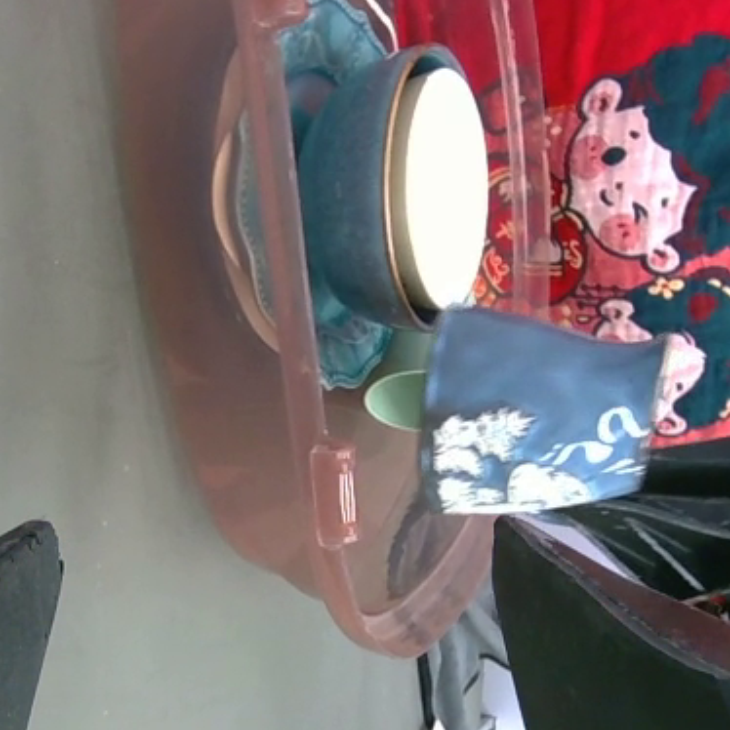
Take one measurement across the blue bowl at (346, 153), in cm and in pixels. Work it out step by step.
Actual size ≈ 11.8 cm
Opposite edges: (358, 313), (386, 57)
Size in the image = √((386 - 358)² + (313 - 57)²) = 258 px
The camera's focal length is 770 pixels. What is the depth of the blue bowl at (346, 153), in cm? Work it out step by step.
Depth = focal length × actual size / size in the image = 770 × 11.8 / 258 = 35.2 cm
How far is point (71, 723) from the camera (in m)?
0.330
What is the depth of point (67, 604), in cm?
32.5
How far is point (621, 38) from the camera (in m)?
0.514
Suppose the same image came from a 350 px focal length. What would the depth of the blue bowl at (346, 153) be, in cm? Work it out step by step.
Depth = focal length × actual size / size in the image = 350 × 11.8 / 258 = 16.0 cm
